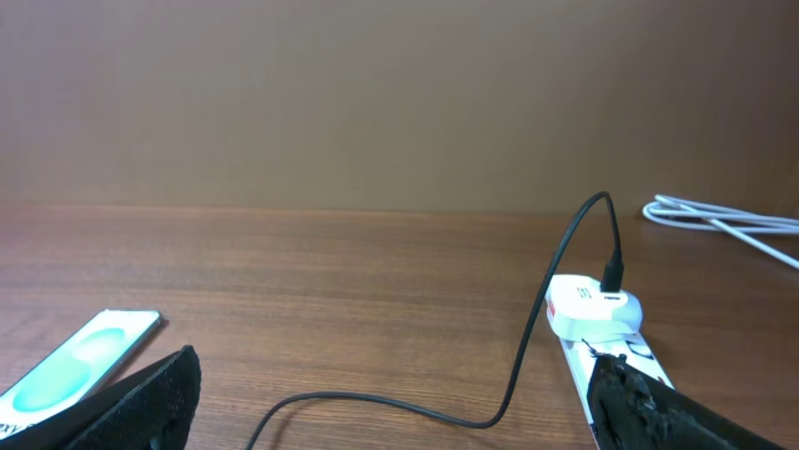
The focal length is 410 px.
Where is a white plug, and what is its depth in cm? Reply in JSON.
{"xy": [597, 316], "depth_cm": 32.4}
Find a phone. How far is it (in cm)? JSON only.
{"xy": [79, 366], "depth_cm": 34.2}
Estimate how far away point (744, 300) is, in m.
0.42
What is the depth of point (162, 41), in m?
0.57
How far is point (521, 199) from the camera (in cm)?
63.3
